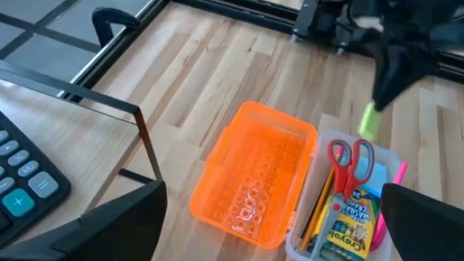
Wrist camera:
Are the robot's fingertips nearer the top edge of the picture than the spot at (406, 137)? No
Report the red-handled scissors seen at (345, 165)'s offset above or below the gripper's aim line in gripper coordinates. Down: 11.9 centimetres
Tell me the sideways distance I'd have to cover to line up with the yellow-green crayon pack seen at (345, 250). Right: 10.9 centimetres
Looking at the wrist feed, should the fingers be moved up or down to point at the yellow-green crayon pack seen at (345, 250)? Down
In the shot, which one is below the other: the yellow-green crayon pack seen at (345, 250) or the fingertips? The yellow-green crayon pack seen at (345, 250)
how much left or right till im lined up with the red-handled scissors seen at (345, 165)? Right: 12.4 centimetres
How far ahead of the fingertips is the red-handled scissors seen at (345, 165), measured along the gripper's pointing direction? 30.0 centimetres
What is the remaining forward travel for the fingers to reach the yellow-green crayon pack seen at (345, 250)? 21.7 centimetres
